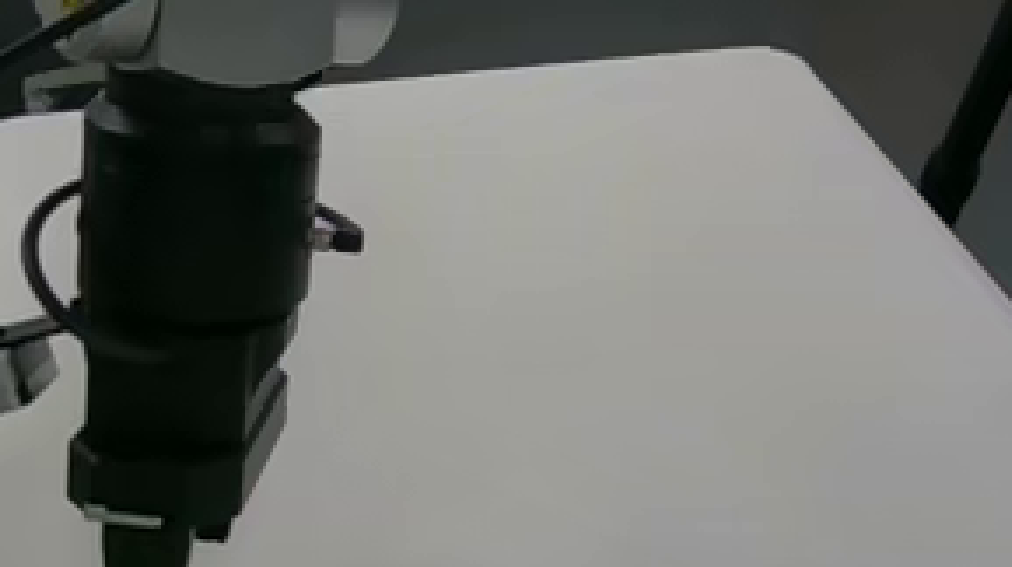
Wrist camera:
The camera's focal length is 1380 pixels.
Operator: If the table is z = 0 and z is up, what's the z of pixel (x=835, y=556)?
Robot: 0.0 cm
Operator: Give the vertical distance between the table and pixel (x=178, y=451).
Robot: 11.8 cm
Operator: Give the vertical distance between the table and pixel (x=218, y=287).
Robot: 17.5 cm
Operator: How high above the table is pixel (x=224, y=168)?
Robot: 21.8 cm
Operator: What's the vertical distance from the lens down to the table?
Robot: 38.6 cm
